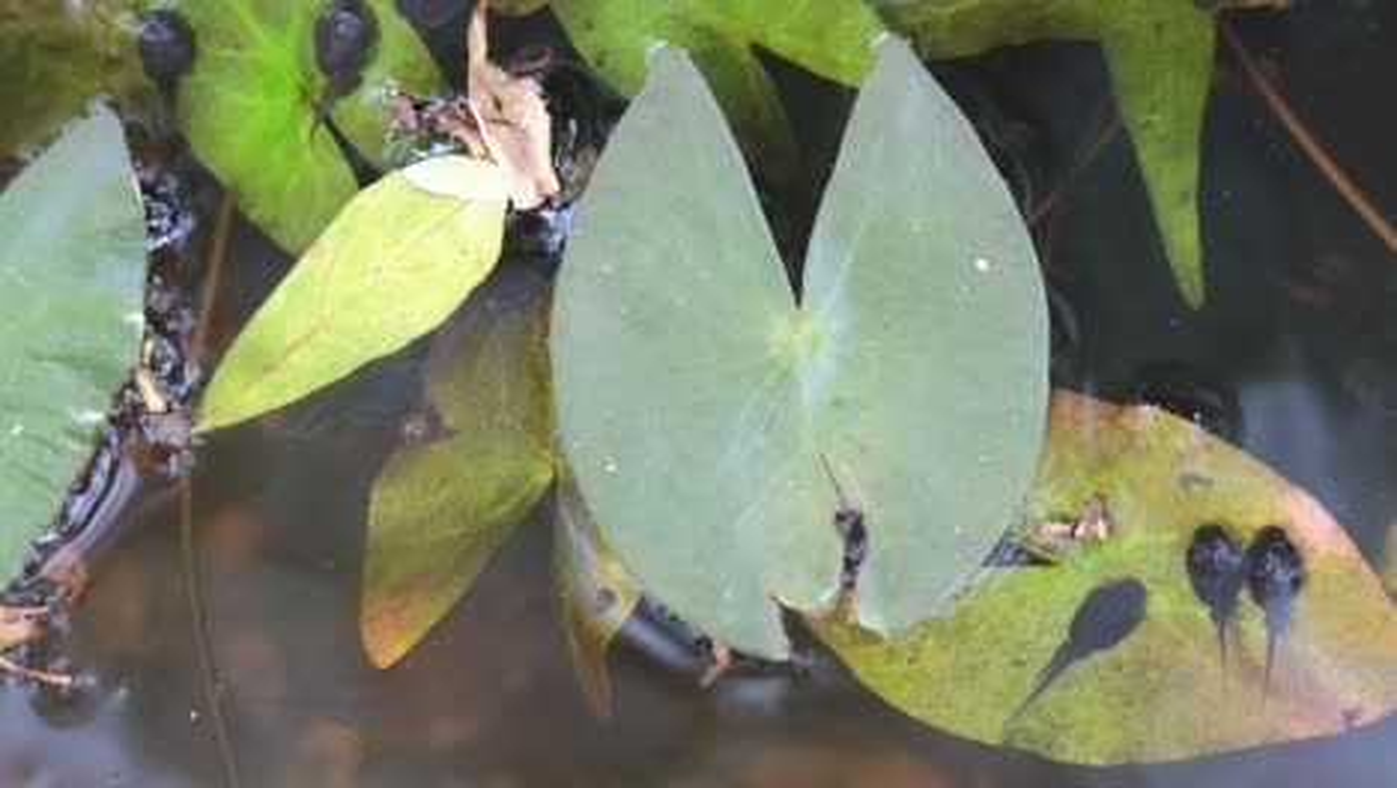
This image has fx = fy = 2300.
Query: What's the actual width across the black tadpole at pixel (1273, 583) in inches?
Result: 0.3 in
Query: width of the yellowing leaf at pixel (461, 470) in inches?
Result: 0.8 in
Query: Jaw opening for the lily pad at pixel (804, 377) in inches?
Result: 2.6 in
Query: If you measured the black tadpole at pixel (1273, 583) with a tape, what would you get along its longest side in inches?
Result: 0.9 in
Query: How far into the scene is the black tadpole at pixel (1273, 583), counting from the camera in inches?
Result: 13.0 in
